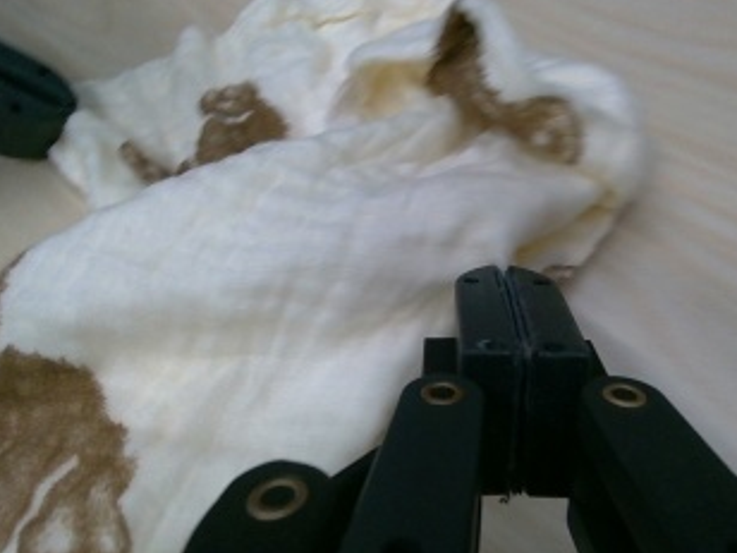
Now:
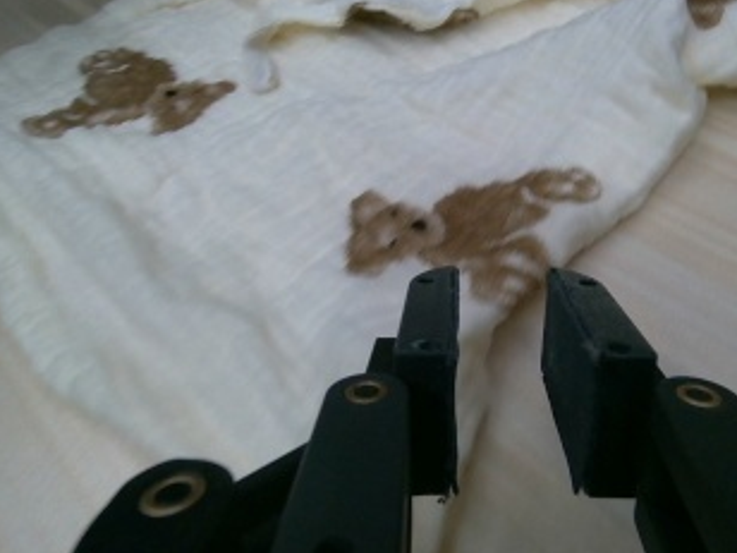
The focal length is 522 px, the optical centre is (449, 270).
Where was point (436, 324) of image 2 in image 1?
on the gripper
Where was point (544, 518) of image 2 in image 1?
out of view
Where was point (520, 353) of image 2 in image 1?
out of view
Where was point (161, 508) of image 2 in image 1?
on the gripper
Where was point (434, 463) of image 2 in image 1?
on the gripper
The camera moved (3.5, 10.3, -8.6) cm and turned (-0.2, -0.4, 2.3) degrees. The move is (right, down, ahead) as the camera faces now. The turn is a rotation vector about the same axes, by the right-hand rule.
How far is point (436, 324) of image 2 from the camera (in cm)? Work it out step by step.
Same point in image 1: it moves with the camera, so can't triangulate
Depth ≈ 8.1 cm
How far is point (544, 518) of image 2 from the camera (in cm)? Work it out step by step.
Same point in image 1: out of view, so can't triangulate
Depth ≈ 12.8 cm
